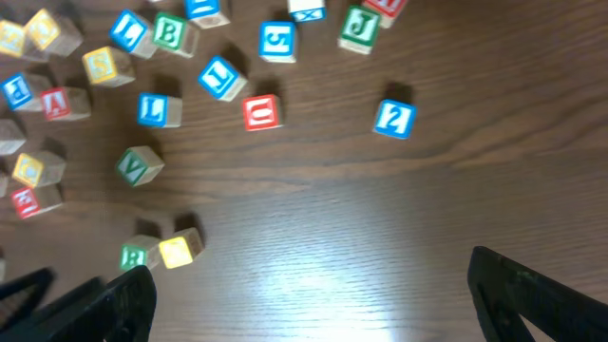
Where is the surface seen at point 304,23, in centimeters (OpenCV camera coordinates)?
(0.3, -14.4, 30.2)

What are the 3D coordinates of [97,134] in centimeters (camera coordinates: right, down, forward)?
(-23.2, -4.0, 34.9)

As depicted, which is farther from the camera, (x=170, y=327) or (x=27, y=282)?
(x=170, y=327)

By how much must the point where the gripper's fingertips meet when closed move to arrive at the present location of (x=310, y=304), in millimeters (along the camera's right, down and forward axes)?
(10, 116, 247)

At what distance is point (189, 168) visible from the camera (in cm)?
33.9

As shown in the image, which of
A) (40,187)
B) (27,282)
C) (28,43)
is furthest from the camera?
(40,187)

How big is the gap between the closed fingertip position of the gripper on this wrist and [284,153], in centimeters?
23.4

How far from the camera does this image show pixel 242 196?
335 mm

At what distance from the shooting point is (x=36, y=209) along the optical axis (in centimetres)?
33.8

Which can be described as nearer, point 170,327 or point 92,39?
point 92,39

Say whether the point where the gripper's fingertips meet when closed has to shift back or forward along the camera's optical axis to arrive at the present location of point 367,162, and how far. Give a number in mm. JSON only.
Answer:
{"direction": "forward", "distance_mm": 218}

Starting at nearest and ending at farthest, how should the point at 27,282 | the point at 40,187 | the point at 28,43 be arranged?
the point at 27,282
the point at 28,43
the point at 40,187

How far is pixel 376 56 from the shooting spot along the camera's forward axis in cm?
29.7

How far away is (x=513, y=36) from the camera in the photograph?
279 millimetres

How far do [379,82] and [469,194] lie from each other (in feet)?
0.466

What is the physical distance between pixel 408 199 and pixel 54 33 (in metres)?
0.394

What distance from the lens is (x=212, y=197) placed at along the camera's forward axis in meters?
0.340

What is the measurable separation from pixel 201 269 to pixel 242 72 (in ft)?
0.739

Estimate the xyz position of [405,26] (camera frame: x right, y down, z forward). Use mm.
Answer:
(99, -135, 290)

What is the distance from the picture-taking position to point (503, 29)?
279mm

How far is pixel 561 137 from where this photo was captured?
284mm

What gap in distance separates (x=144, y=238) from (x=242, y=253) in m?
0.114

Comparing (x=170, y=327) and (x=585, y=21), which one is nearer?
(x=585, y=21)

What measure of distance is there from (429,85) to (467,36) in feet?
0.177

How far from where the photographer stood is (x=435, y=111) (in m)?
0.297

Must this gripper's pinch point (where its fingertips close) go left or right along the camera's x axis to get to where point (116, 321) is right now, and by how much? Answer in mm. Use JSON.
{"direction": "left", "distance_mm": 47}

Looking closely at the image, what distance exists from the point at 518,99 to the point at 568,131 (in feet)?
0.179
